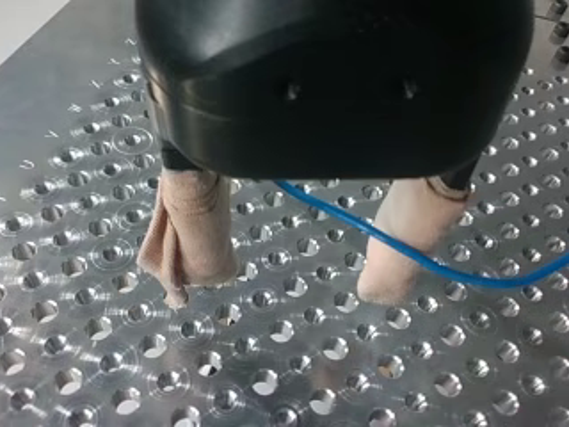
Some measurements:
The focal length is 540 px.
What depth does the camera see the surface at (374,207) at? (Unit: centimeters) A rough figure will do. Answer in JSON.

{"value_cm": 23}

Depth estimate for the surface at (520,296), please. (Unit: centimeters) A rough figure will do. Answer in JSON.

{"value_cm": 21}

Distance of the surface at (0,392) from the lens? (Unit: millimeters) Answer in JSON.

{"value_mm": 163}

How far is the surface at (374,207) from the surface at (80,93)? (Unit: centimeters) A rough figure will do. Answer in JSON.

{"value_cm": 15}

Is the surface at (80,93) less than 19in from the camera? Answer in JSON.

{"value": true}

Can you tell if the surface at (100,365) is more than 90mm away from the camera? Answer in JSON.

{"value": true}

